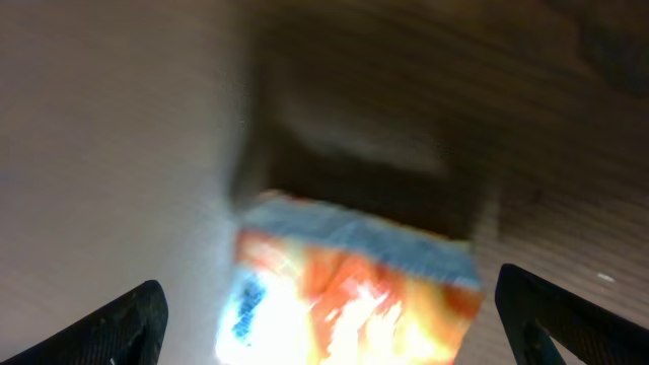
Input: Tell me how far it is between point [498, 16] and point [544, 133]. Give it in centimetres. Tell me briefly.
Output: The distance separating point [498, 16] and point [544, 133] is roughly 3.7 cm.
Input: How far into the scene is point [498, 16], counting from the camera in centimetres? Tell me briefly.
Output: Relative to the camera, point [498, 16] sits at a depth of 9.1 cm.
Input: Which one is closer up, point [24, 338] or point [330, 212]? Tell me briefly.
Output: The nearer to the camera, of point [24, 338] and point [330, 212], is point [330, 212].
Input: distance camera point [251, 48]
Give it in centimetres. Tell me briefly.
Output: Point [251, 48] appears at a camera distance of 10.3 cm.
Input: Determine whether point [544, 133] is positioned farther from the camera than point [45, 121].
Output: no
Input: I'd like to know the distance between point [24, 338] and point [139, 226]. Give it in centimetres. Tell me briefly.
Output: The actual distance between point [24, 338] and point [139, 226] is close to 9.7 cm.
